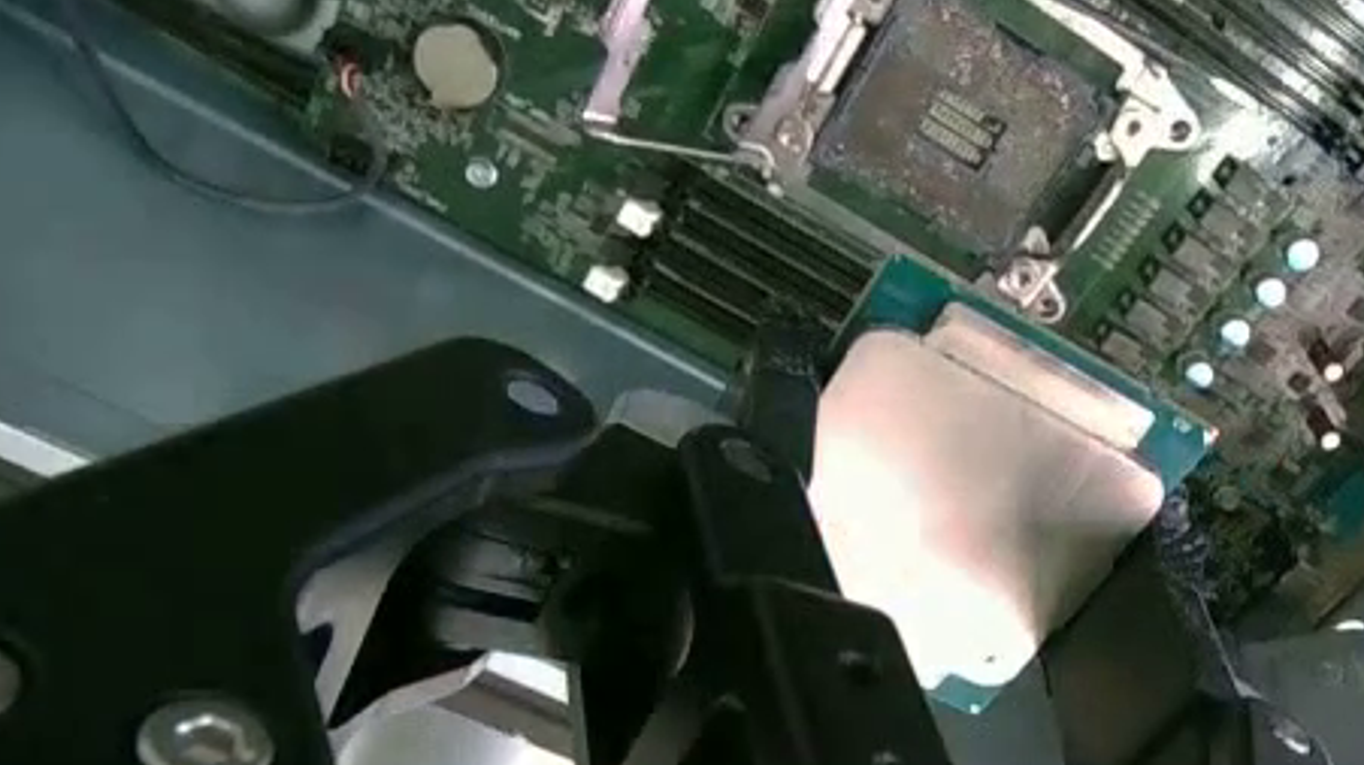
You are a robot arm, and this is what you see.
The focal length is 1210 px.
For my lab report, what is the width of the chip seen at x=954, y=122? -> Maybe 5.7 cm.
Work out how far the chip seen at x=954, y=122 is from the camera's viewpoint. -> The chip seen at x=954, y=122 sits about 29.8 cm away.
